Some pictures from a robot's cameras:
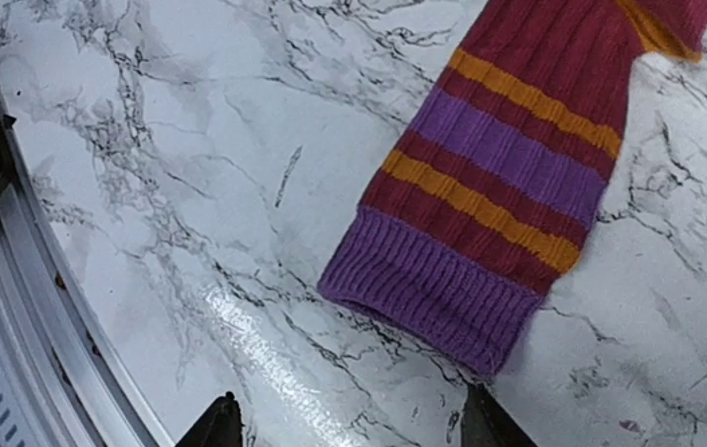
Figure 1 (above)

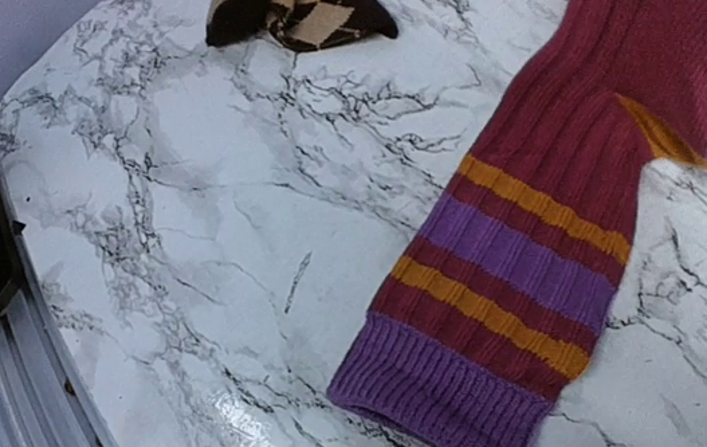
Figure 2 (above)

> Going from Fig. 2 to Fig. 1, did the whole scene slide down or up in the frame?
up
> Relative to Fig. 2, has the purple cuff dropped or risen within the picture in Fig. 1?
risen
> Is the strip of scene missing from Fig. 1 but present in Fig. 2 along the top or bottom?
top
